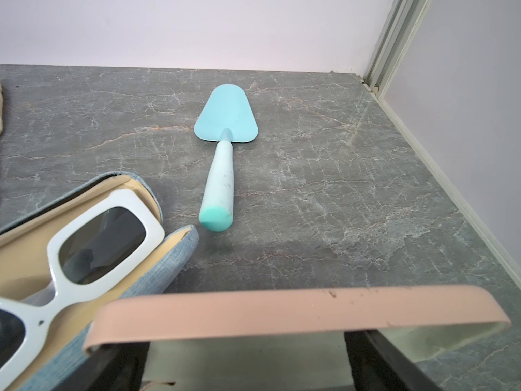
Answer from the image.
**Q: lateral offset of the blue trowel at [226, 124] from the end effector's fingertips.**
0.023 m left.

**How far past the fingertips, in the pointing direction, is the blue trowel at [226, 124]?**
0.218 m.

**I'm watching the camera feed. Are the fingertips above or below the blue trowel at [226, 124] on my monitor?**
Below.

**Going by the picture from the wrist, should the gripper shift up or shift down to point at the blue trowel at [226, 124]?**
Up.

